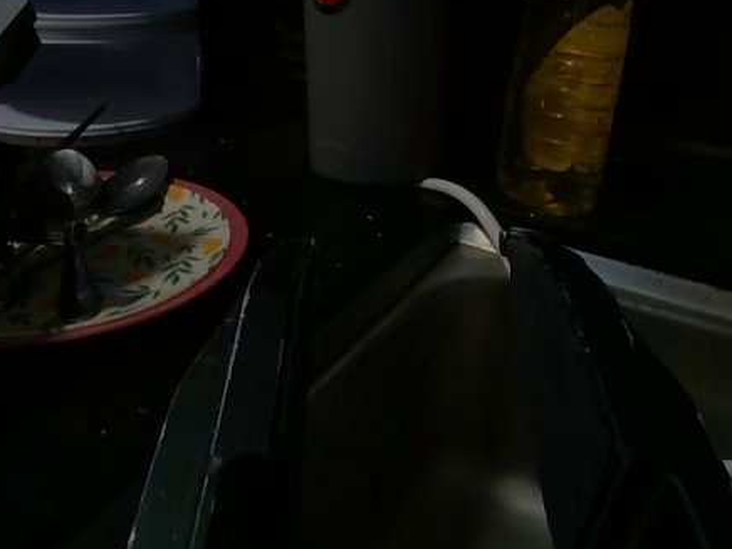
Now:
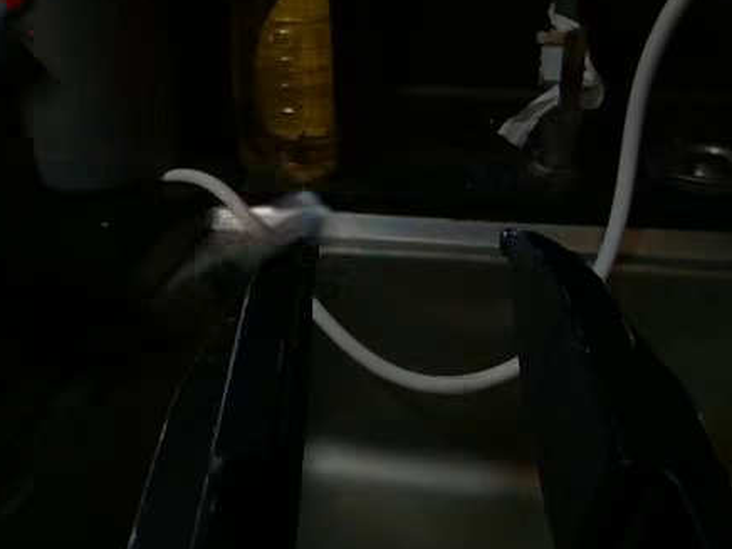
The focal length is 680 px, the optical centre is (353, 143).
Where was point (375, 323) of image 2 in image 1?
hidden
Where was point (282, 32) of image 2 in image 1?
[566, 63]
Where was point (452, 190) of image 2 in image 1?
[722, 258]
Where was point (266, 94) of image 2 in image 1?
[532, 121]
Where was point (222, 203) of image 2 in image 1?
[476, 221]
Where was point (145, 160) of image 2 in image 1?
[407, 164]
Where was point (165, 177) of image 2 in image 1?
[423, 184]
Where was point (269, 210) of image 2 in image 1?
hidden
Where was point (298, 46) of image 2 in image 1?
[579, 79]
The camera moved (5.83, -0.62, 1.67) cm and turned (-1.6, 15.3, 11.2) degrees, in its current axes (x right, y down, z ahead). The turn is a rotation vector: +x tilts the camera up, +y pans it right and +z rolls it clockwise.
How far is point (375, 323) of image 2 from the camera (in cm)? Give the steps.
Match in image 1: hidden, so can't triangulate
Depth ≈ 47.5 cm
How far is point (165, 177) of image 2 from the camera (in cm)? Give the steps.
Match in image 1: (423, 184)
Lens distortion: small
With the camera's turn undone = (423, 184) rotated by (1.6, -15.3, -11.2) degrees = (246, 169)
Shift in x = 246 - 165 = 81 px
Pixels from centre = 246 - 353 = -107 px
Depth = (focal length * move right - pixels from centre * move ahead) / shift = (680 * 5.83 - (-107) * 1.67) / 81 = (3964.4 - (-178.69)) / 81 = 4143.09 / 81 = 51.1 cm
